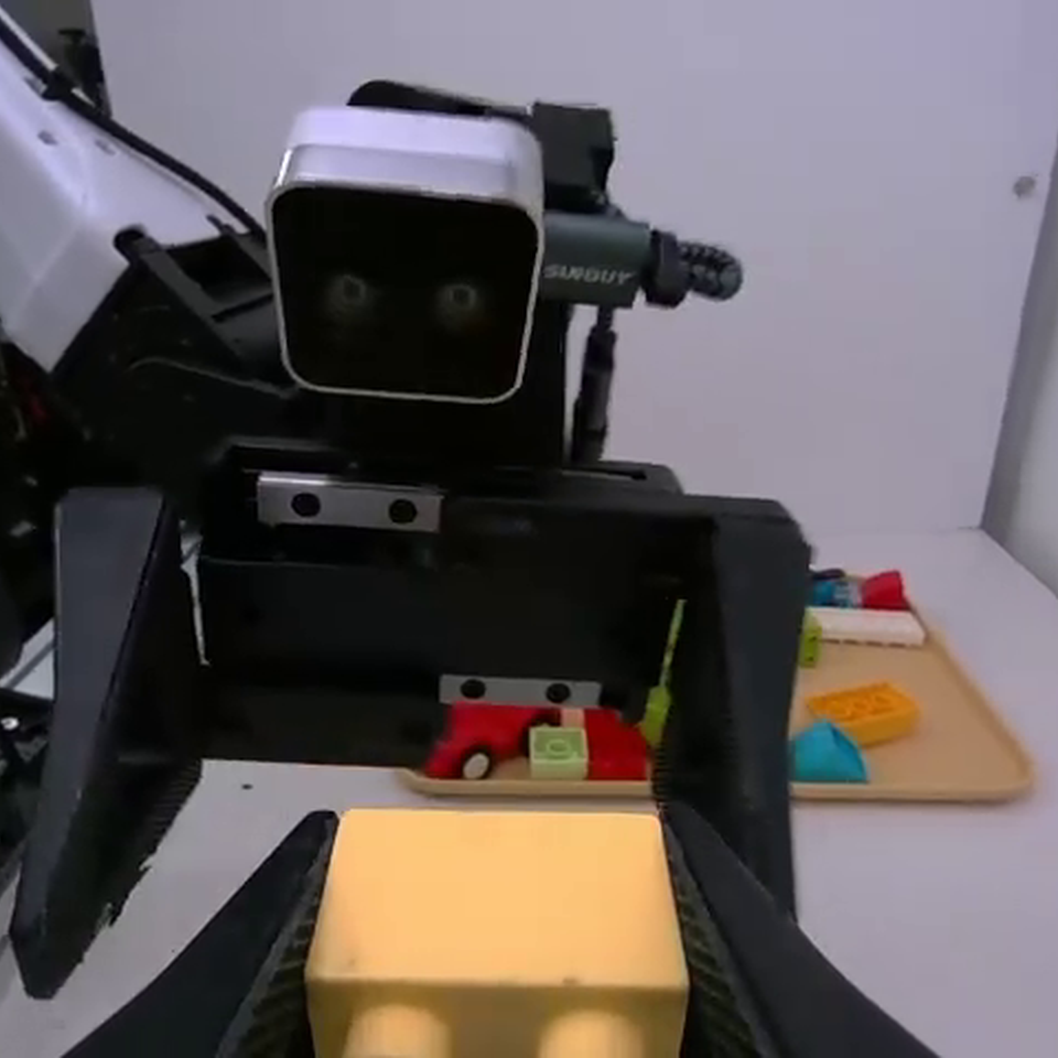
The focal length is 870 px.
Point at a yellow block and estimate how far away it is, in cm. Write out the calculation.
Location: (479, 935)
Edge pixels: (316, 933), (677, 933)
Span in the image = 677 - 316 = 361 px
True span ≈ 3.0 cm
Depth = focal length * true span / span in the image = 870 * 3.0 / 361 = 7.2 cm
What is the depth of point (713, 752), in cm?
14.1
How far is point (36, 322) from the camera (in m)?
0.24
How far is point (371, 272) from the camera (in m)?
0.13
